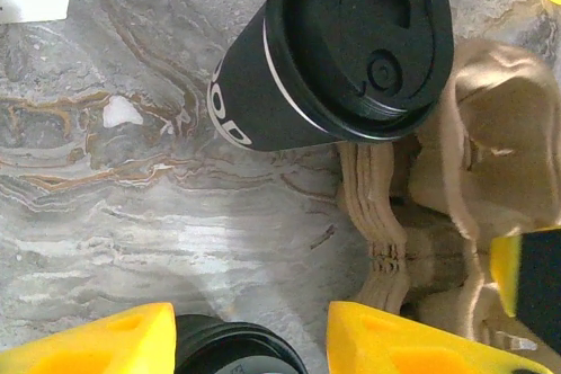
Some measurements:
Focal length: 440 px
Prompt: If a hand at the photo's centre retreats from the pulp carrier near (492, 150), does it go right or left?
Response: left

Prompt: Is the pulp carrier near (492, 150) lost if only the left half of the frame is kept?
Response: yes

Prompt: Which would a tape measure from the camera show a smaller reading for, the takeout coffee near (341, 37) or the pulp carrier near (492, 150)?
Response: the takeout coffee

